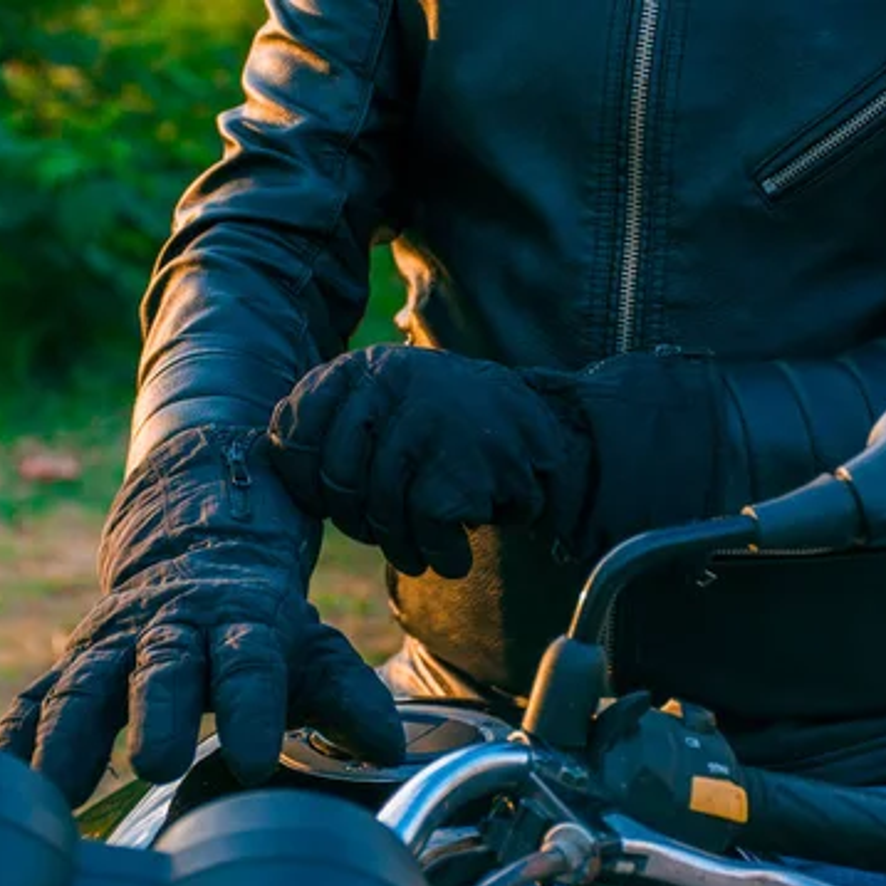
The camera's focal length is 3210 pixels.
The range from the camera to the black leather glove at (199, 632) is 158.7 centimetres.
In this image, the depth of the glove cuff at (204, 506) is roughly 171.8 centimetres.
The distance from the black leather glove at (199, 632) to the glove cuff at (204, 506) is 14.4 centimetres.
